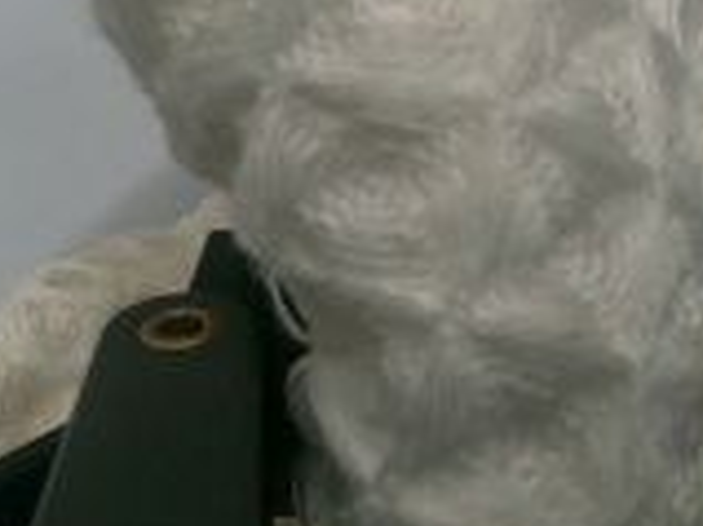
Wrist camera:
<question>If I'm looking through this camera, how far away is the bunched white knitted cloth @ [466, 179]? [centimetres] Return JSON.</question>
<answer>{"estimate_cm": 6.5}</answer>
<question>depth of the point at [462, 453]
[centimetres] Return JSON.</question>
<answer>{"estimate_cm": 6.8}</answer>
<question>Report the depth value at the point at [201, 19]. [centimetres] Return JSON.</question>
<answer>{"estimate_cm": 7.1}</answer>
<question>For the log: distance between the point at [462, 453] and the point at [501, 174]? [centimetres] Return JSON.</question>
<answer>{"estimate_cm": 2.0}</answer>
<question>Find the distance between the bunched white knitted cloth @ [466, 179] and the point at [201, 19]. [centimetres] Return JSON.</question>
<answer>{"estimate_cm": 2.3}</answer>
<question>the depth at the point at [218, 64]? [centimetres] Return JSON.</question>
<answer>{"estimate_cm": 7.1}</answer>
